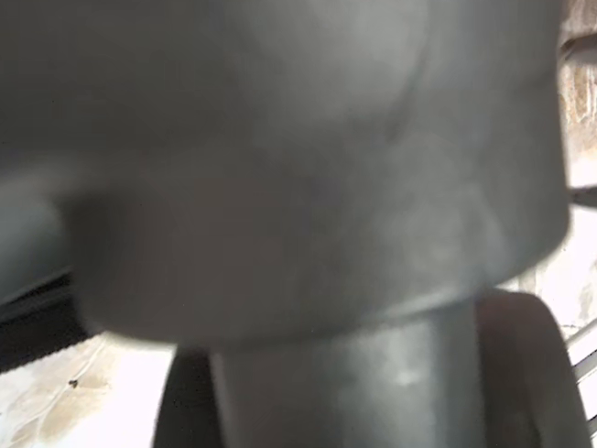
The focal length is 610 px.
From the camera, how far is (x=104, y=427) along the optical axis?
27.1 centimetres

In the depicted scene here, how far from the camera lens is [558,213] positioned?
51 millimetres

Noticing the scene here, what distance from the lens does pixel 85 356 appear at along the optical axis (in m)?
0.265

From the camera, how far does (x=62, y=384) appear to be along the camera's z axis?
265 millimetres
